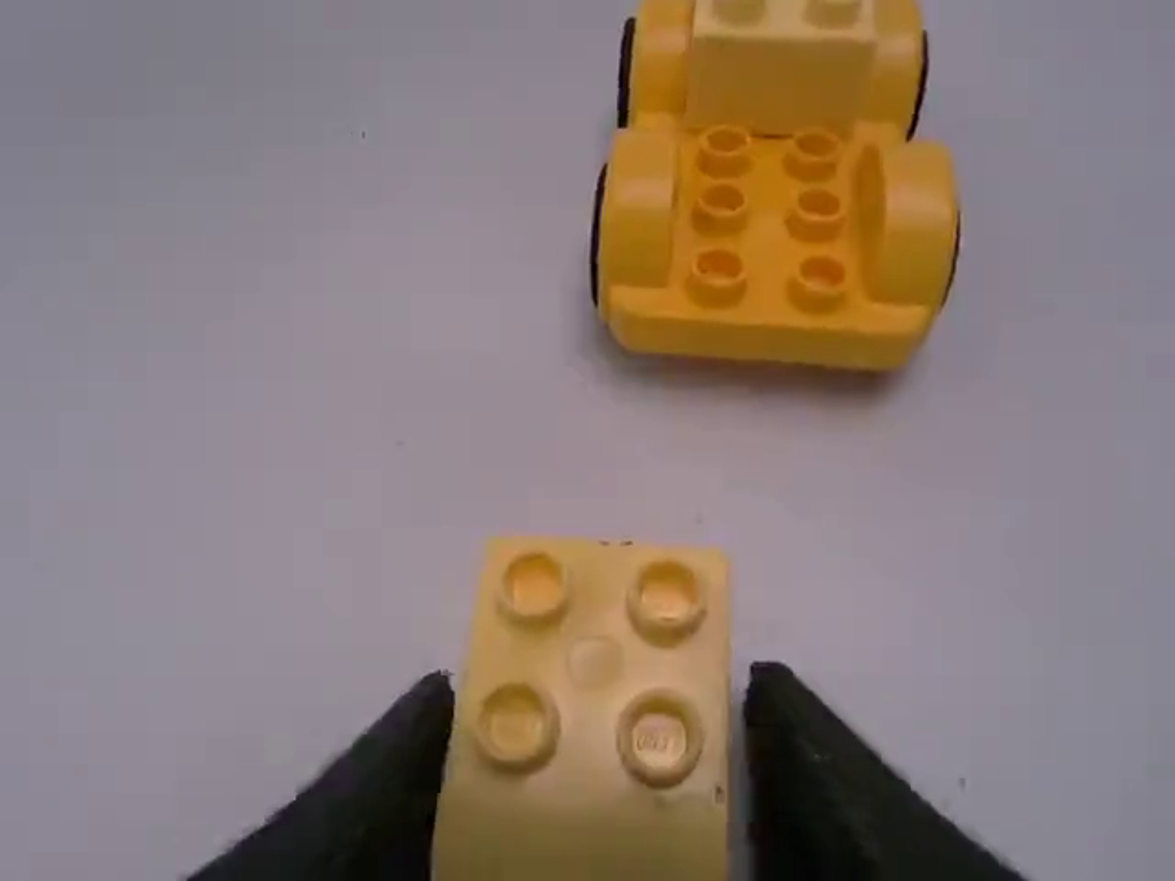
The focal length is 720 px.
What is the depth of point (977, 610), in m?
0.109
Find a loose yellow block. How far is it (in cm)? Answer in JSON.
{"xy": [599, 661], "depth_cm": 8.1}
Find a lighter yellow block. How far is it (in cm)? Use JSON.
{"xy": [783, 68], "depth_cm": 12.5}
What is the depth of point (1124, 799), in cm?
9.5
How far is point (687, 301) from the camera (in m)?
0.115
